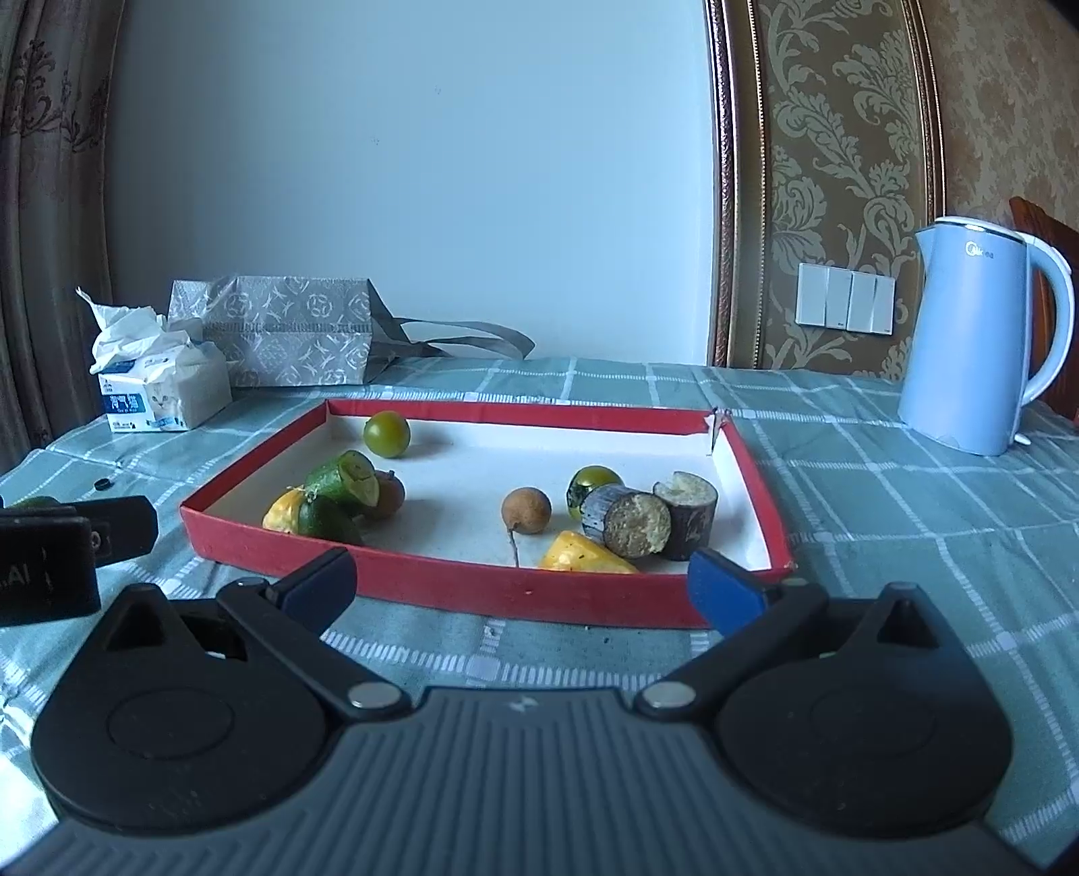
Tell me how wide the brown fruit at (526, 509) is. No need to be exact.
3 cm
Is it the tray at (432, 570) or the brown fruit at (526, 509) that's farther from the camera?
the brown fruit
